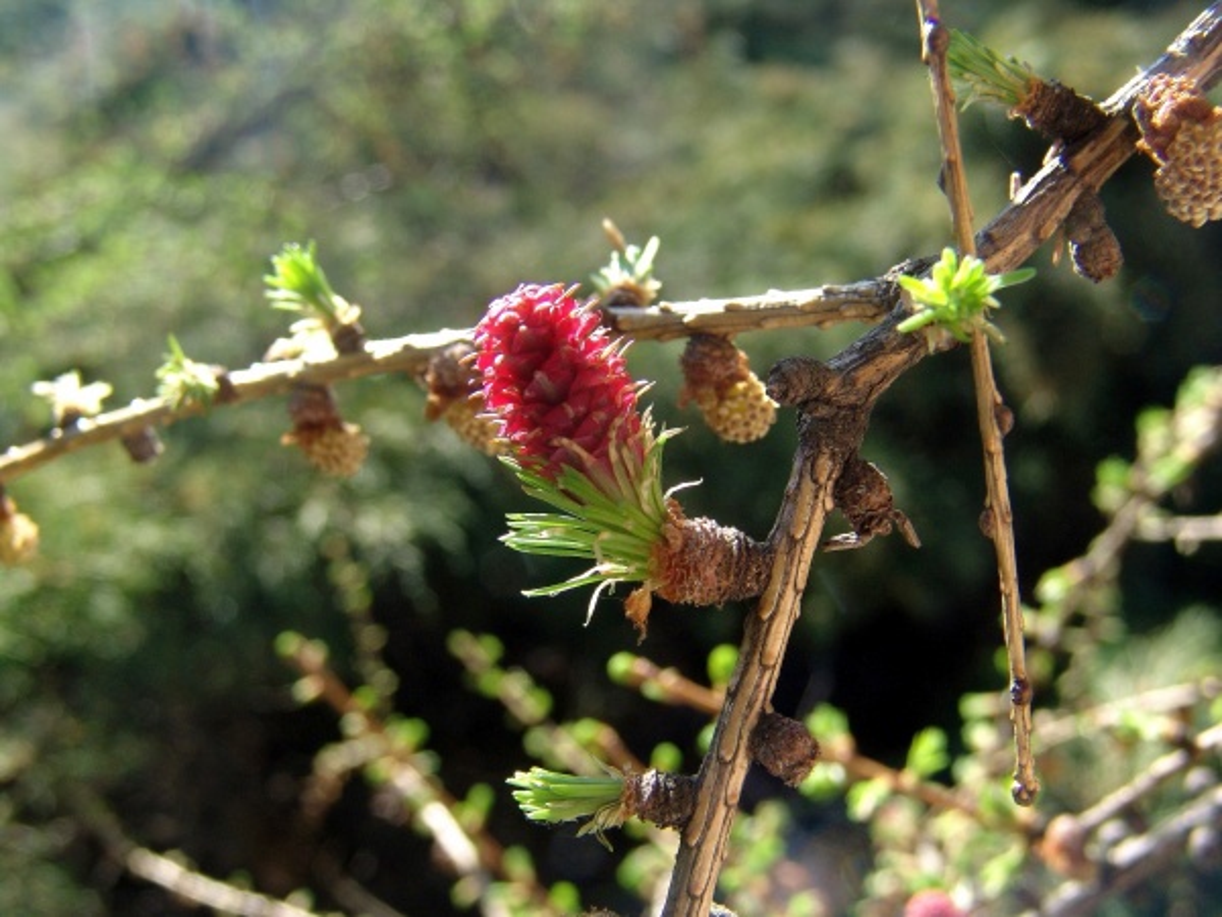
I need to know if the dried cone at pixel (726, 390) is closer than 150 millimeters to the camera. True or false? False
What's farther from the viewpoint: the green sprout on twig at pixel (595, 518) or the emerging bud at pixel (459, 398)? The emerging bud
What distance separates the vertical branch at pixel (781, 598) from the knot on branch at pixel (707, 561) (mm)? About 8 millimeters
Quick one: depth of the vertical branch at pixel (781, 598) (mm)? About 163 millimeters
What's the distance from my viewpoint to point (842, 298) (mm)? About 173 millimeters
